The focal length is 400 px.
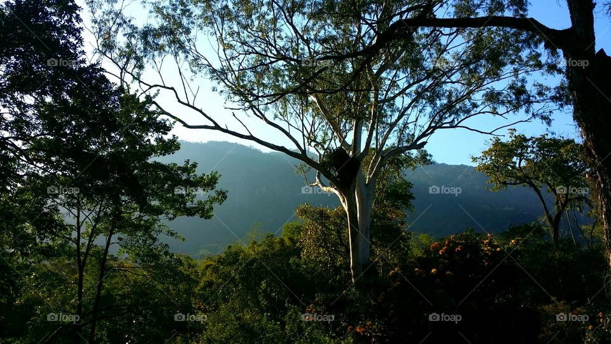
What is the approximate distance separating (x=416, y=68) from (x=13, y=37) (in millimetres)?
10955

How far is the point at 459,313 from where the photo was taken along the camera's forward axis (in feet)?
28.1

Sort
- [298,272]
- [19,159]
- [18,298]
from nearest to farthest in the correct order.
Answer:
1. [19,159]
2. [18,298]
3. [298,272]

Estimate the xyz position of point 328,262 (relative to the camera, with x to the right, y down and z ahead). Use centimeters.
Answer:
(108, 434, 1891)

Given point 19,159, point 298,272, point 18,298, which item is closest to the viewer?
point 19,159

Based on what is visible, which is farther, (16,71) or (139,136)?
(139,136)

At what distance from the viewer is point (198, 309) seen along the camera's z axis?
13.7 meters

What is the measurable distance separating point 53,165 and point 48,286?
14.4ft

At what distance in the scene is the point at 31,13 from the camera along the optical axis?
8812 mm

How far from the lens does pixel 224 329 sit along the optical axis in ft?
24.8

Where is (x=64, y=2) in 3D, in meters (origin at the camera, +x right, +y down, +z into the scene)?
(-5.67, -3.98, 9.30)

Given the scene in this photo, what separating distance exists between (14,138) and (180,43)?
318 inches

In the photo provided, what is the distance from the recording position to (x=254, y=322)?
7.93 meters

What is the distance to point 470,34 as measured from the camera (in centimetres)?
1521

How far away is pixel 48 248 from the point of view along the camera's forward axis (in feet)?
31.3

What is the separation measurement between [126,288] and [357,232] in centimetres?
894

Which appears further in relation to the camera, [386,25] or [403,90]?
[403,90]

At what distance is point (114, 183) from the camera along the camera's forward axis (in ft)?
31.0

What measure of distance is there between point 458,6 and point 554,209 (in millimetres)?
15005

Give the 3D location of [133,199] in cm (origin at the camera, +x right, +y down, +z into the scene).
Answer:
(-444, 71, 1020)

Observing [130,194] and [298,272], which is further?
[298,272]

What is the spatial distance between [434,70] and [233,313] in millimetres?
10457

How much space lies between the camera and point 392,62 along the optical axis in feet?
43.5
